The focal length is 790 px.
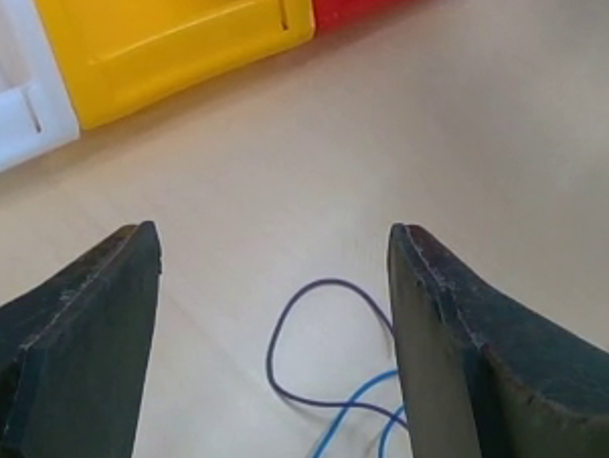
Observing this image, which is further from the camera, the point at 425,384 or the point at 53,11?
the point at 53,11

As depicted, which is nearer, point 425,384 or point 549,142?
point 425,384

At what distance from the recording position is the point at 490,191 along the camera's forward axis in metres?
0.39

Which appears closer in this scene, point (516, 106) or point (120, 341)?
point (120, 341)

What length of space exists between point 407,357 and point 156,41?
9.42 inches

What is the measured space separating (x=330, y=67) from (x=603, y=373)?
1.097ft

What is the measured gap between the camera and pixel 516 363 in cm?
8.2

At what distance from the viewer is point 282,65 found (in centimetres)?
39.4

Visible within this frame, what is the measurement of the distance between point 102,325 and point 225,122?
0.897 ft

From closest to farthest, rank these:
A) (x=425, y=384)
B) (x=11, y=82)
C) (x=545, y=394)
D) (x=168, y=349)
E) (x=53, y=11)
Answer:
(x=545, y=394), (x=425, y=384), (x=53, y=11), (x=168, y=349), (x=11, y=82)

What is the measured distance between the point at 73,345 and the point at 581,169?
1.161ft

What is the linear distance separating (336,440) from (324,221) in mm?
95

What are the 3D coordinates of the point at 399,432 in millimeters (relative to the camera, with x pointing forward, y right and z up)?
(328, 38, -81)

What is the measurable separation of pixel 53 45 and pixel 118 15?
9.0 cm

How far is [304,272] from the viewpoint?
0.35 meters

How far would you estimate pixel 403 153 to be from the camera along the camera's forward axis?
386mm

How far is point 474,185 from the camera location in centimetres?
38.6

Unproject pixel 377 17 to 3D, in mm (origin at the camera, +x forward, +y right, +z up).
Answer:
(419, 39, 114)

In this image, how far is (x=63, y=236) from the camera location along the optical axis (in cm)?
33.4

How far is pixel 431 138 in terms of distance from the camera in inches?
15.47

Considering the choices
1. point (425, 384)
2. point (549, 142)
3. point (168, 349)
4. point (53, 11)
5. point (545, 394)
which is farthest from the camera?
point (549, 142)

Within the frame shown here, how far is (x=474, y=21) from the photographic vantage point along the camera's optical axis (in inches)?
17.00

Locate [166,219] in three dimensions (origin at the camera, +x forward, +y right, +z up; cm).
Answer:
(34.6, -6.0, 0.4)
